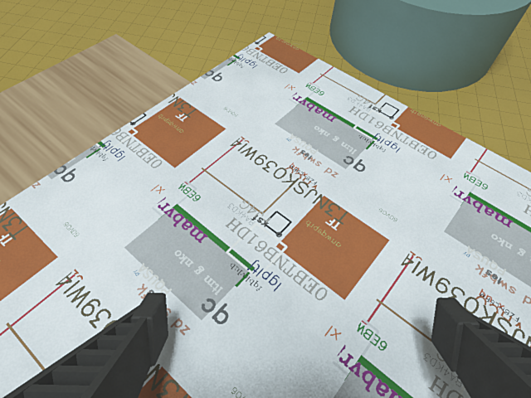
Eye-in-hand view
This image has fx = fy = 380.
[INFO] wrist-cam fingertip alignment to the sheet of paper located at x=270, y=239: Left: 0.010 m and up: 0.012 m.
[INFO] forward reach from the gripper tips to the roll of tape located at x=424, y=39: 0.103 m.
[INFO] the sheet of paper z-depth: 0.165 m.
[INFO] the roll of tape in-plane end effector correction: Right: 0.071 m and up: 0.102 m.
